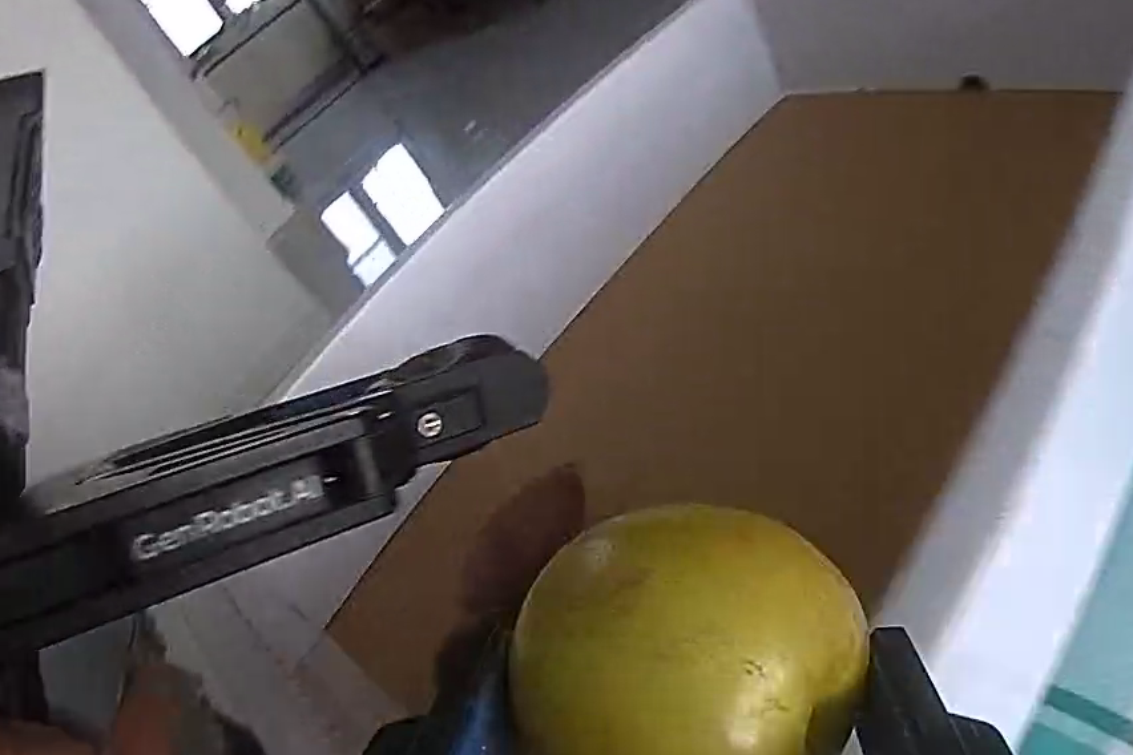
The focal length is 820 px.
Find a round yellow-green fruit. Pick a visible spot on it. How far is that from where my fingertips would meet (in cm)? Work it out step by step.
Where the fingertips would meet: at (689, 665), depth: about 12.9 cm
Round yellow-green fruit: at (688, 682), depth: about 9.3 cm
Forward = object depth - fingertip depth = 9.3 - 12.9 = -3.6 cm
Right of the fingertips: about -0.1 cm
Down from the fingertips: about -0.8 cm
Distance = sqrt(forward^2 + right^2 + down^2) = sqrt((-3.6)^2 + (-0.1)^2 + (-0.8)^2) = 3.7 cm
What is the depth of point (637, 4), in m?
2.782
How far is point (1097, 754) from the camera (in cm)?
18.9
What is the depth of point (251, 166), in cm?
259.3
